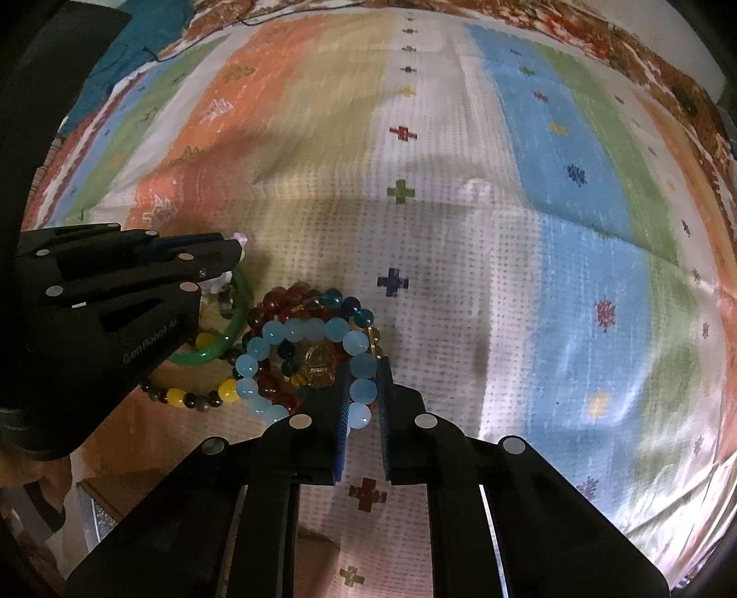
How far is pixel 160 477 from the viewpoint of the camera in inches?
4.96

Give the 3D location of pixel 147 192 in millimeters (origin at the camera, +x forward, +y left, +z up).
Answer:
(181, 195, 95)

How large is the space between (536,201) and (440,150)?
0.074m

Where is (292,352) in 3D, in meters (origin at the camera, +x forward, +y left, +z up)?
(0.141, 0.039, -0.026)

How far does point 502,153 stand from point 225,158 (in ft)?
0.690

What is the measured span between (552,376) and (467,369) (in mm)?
54

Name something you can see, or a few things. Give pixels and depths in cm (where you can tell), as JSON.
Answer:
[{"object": "green bangle", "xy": [230, 340]}, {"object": "striped cloth", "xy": [461, 229], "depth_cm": 15.2}, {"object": "light-blue bead bracelet", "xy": [294, 328]}]

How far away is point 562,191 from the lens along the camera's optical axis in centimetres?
16.0

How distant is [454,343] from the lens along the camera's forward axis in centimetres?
13.8

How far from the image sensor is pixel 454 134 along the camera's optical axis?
0.575 feet

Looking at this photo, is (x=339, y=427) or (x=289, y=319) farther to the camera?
(x=289, y=319)

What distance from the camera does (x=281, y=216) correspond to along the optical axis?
16.6 cm

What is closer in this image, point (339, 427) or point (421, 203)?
point (339, 427)

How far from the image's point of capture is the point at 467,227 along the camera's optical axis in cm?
15.2

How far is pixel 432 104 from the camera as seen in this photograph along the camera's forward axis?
0.186 metres

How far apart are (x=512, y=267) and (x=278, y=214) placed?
0.144 meters

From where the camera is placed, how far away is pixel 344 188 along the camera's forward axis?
0.540ft
